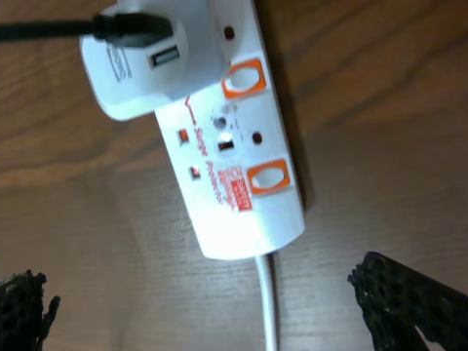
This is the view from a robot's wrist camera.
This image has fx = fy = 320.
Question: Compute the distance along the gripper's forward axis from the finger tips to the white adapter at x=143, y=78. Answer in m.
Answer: 0.073 meters

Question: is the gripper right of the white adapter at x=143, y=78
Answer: yes

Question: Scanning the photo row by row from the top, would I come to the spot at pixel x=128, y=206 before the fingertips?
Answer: yes

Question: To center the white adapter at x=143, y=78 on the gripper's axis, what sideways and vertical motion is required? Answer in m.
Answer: left: 0.020 meters / up: 0.051 meters

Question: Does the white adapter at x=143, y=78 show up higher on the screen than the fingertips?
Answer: yes

